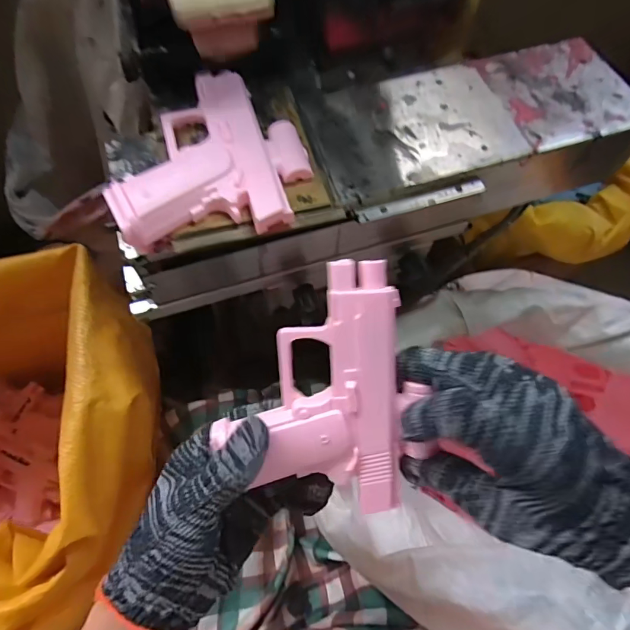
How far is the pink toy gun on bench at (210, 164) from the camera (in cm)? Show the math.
Opposite edges: (250, 100), (122, 240)
Actual size ~ 12.7 cm
Size in the image = sqrt((250 - 122)**2 + (240 - 100)**2) = 190 px
Focal length ~ 430 px
Distance = focal length * actual size / size in the image = 430 * 12.7 / 190 = 28.7 cm
